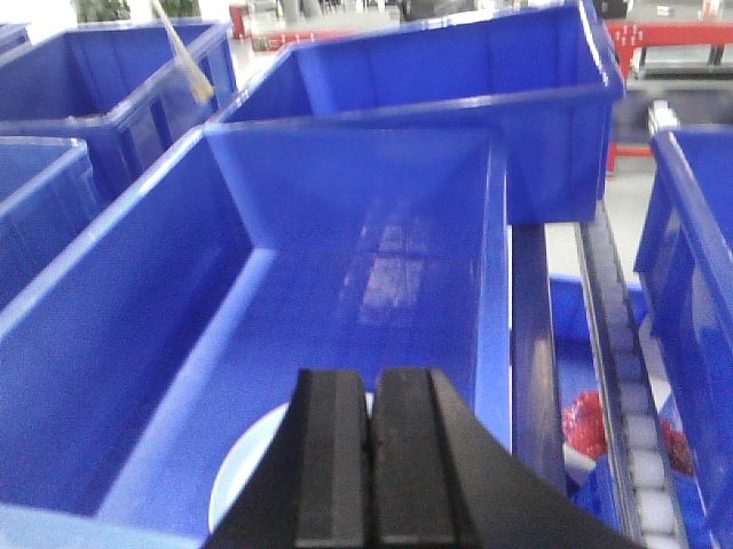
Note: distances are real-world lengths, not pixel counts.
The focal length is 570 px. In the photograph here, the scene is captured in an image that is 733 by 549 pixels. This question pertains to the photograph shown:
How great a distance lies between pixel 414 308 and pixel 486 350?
0.281 metres

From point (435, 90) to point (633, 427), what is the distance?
614mm

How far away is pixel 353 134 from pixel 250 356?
261 millimetres

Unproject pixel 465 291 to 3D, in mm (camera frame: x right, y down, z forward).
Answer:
(111, 38, 628)

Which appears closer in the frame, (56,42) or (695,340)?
(695,340)

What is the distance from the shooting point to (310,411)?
0.328 ft

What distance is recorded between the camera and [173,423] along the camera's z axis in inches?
20.34

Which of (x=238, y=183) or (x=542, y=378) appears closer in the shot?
(x=542, y=378)

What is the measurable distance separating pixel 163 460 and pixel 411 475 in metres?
0.459

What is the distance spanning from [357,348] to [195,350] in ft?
0.555

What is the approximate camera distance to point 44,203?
22.76 inches

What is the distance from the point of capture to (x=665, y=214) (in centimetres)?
54.9

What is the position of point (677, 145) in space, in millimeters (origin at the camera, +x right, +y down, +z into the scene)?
(287, -102, 527)

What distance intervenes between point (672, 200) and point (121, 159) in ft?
1.999

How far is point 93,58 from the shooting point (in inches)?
41.74

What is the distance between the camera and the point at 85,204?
63.3cm

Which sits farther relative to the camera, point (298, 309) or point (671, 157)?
point (298, 309)

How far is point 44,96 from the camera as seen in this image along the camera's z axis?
39.82 inches

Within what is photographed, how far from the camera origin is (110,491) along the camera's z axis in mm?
466

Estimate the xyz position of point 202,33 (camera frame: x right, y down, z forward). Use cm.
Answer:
(-29.0, -39.8, 101.7)

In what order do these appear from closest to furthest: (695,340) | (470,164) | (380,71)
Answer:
(695,340) → (470,164) → (380,71)

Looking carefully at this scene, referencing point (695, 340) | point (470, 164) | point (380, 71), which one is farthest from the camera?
point (380, 71)

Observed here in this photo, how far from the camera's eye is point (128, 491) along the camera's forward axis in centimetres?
46.4
